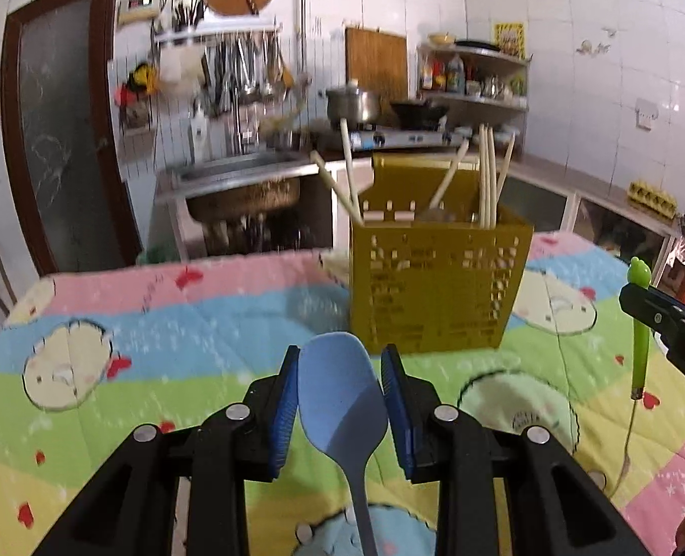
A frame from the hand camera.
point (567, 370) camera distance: 9 in.
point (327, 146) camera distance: 50 in.
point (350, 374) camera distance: 4 in.
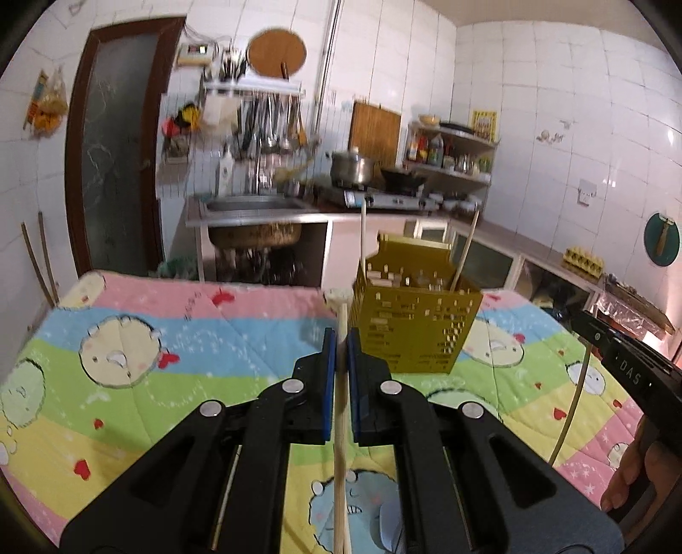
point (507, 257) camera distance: 52 in.
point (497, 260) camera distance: 54 in.
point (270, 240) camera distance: 45 in.
